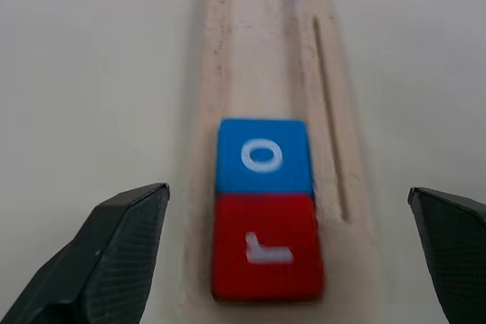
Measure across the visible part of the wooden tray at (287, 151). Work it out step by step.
True size ≈ 6.2 cm
Edge pixels: (193, 146), (360, 156)
Size in pixels = √((360 - 193)² + (156 - 146)²) = 167 px
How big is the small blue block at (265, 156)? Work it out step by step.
True size ≈ 3.0 cm
Edge pixels: (217, 155), (308, 158)
Size in pixels = √((308 - 217)² + (158 - 155)²) = 91 px
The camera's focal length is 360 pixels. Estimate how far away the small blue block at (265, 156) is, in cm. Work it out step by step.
Distance = focal length × true size / size in pixels = 360 × 3.0 / 91 = 11.9 cm
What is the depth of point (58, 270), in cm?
6.0
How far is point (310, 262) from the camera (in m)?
0.099
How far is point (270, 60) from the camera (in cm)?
16.1
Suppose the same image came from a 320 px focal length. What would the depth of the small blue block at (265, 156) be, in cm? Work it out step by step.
Distance = focal length × true size / size in pixels = 320 × 3.0 / 91 = 10.5 cm
